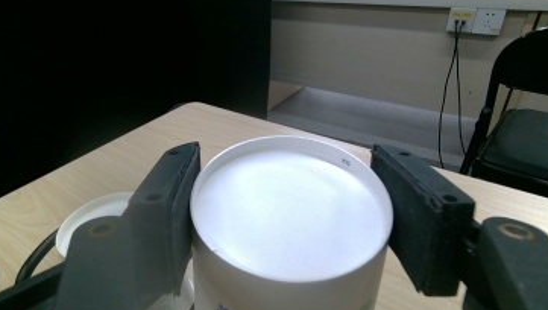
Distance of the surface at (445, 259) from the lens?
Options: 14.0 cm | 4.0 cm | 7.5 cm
7.5 cm
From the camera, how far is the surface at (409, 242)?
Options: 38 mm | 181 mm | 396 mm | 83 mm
83 mm
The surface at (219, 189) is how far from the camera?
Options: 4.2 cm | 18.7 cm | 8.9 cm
8.9 cm
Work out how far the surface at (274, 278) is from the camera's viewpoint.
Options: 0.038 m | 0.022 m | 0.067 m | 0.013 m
0.067 m
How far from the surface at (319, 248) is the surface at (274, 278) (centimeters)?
1.4 cm.
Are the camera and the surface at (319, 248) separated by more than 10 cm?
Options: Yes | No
No
